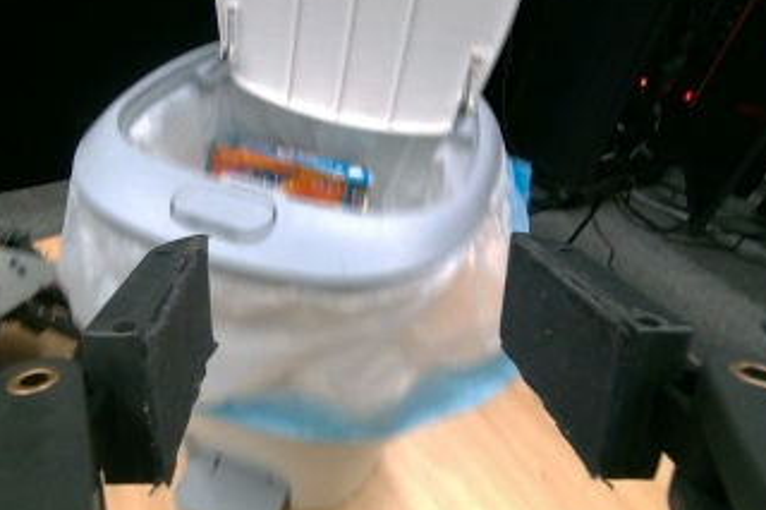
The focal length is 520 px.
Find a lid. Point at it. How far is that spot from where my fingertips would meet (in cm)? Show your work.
Where the fingertips would meet: pixel (353, 272), depth ~ 11.2 cm
Lid: pixel (365, 27), depth ~ 28.8 cm
Ahead = object depth - fingertip depth = 28.8 - 11.2 = 17.6 cm
Right of the fingertips ~ 2.1 cm
Down from the fingertips ~ -12.3 cm
Straight-line distance = sqrt(ahead**2 + right**2 + down**2) = sqrt(17.6**2 + 2.1**2 + (-12.3)**2) = 21.6 cm
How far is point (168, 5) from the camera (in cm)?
129.2
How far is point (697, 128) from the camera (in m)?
1.815
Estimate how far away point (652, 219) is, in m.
1.761
